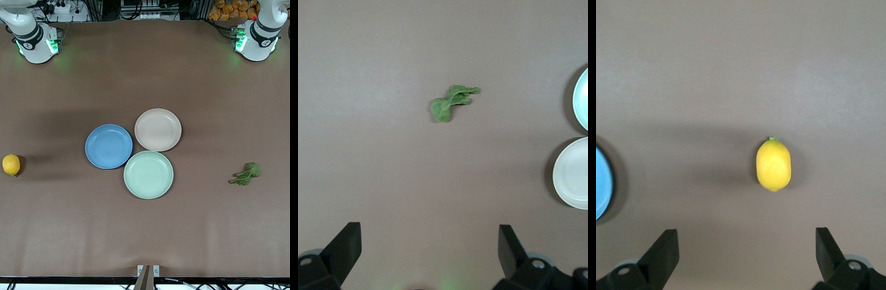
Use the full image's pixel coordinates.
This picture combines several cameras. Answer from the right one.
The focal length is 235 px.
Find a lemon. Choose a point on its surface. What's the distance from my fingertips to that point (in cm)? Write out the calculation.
Where the fingertips would meet: pixel (747, 231), depth ≈ 16.4 cm
Lemon: pixel (774, 165), depth ≈ 37.2 cm
Forward = object depth − fingertip depth = 37.2 − 16.4 = 20.8 cm
Right of the fingertips ≈ 2.8 cm
Down from the fingertips ≈ -2.9 cm
Distance = √(forward² + right² + down²) = √(20.8² + 2.8² + (-2.9)²) = 21.2 cm
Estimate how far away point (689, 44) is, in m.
0.42
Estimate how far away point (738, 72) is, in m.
0.42
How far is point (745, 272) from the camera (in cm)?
46.9
